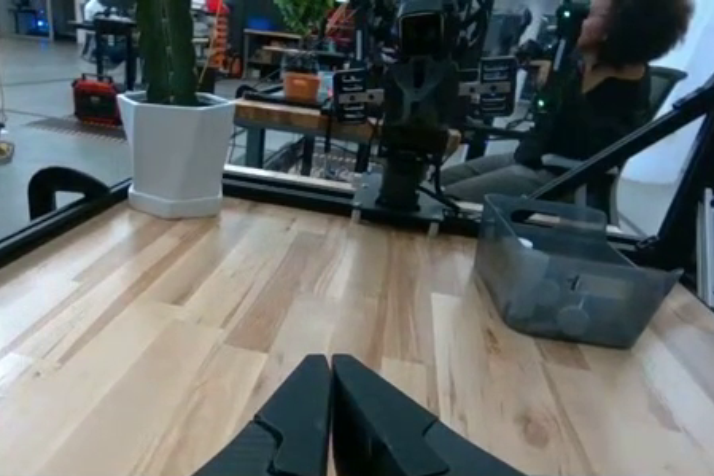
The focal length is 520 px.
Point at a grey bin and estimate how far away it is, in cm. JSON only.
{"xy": [570, 292], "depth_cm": 45.6}
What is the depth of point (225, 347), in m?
0.41
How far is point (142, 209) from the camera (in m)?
0.67
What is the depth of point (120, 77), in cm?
567.5
